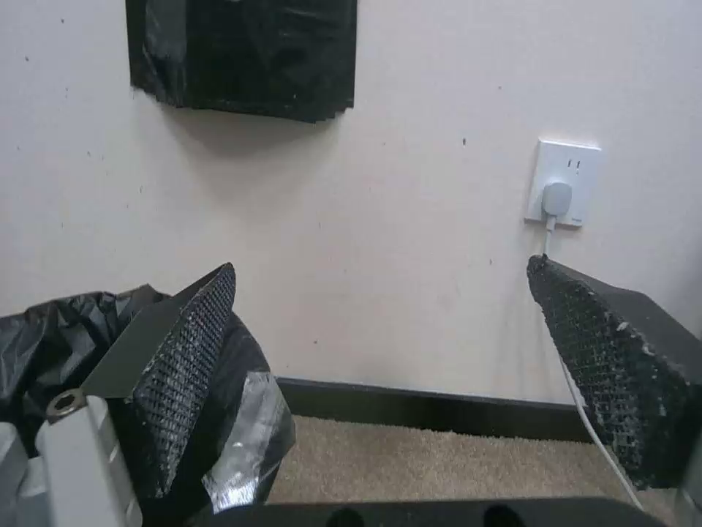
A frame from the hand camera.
The spot at pixel [514, 413] vs the spot at pixel [142, 56]: is the first one nearer the camera?
(A) Yes (B) No
=> B
The spot at pixel [502, 218] vs the spot at pixel [260, 76]: is the first one nearer the camera?
(A) No (B) Yes
=> A
Judging from the image, how far is the spot at pixel [45, 94] from the spot at pixel [514, 413]?
(A) 55.5 inches (B) 94.9 inches (C) 32.4 inches
=> C
